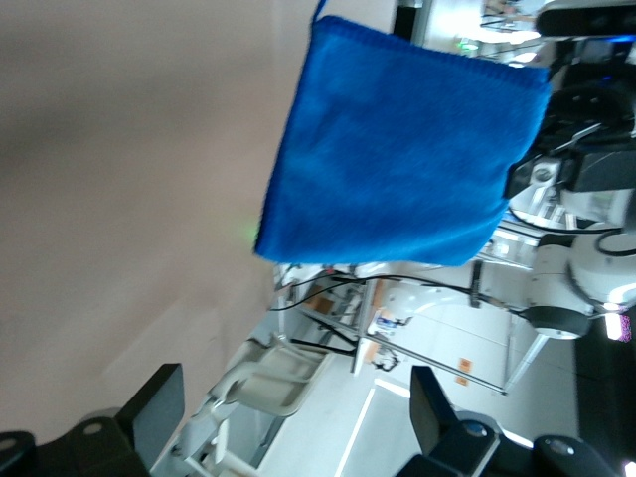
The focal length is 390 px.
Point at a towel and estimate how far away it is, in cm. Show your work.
Pixel: (404, 136)
Edge pixels: (287, 127), (502, 194)
Size in the image = √((502 − 287)² + (194 − 127)²) = 225 px
Physical size ≈ 12.2 cm
Distance = focal length × physical size / size in the image = 390 × 12.2 / 225 = 21.1 cm
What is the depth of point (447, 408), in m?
0.117
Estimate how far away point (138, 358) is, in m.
0.622
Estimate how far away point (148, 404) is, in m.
0.121
